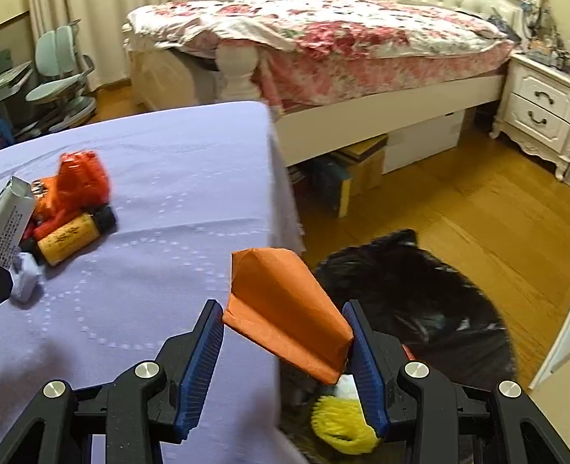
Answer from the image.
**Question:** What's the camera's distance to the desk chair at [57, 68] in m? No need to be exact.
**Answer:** 1.8 metres.

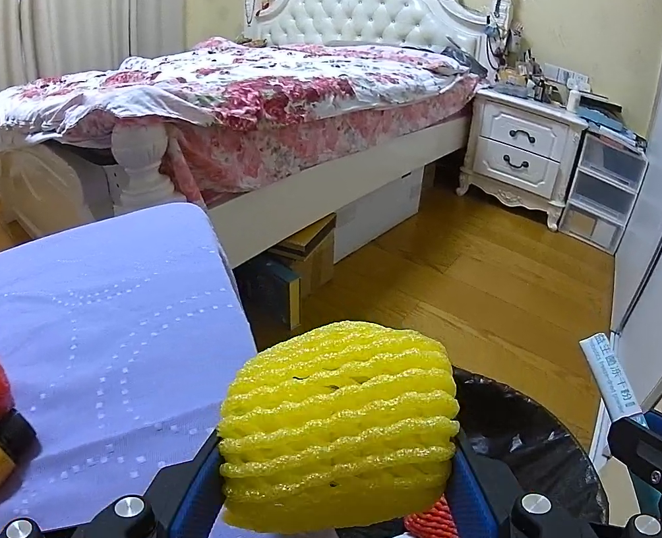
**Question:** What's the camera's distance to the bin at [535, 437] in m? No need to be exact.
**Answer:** 0.3 metres.

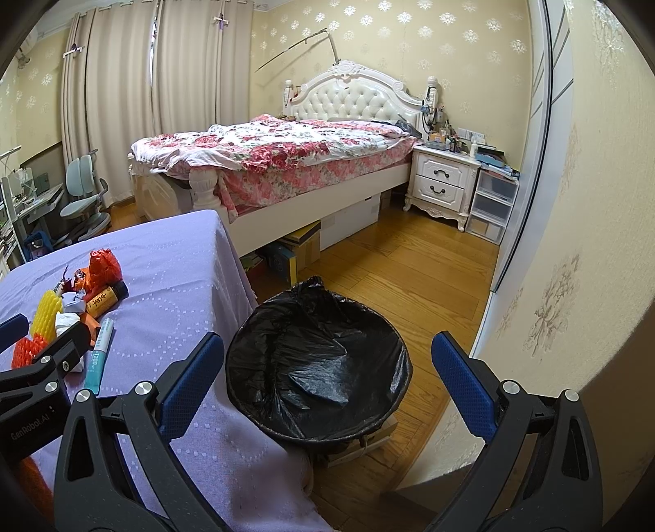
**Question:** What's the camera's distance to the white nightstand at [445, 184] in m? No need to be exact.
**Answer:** 1.7 metres.

